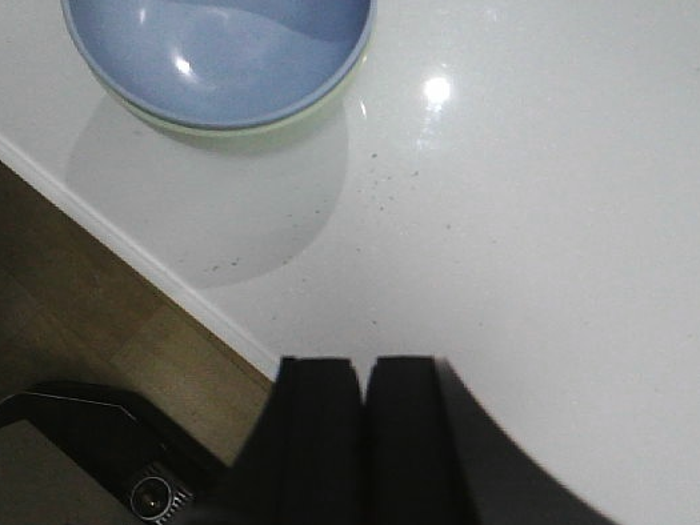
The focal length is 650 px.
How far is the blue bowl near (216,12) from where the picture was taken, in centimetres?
Close to 33.5 centimetres.
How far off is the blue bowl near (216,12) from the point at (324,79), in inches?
Just about 2.8 inches.
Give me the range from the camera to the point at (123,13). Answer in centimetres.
The camera is 31.1 centimetres from the point at (123,13).
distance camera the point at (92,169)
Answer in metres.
Roughly 0.329 metres from the viewpoint.
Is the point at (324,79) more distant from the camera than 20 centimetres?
Yes.
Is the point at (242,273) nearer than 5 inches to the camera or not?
No.
